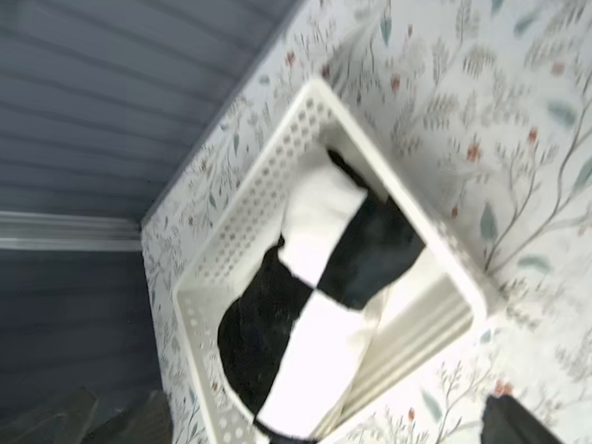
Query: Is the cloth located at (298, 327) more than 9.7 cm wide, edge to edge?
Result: yes
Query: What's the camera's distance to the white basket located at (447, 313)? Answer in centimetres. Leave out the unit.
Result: 35.1
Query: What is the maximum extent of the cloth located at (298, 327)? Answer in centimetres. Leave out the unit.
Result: 22.5
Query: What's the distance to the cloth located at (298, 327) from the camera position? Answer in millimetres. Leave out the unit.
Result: 318
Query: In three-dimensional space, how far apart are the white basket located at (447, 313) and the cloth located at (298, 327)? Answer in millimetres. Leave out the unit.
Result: 137
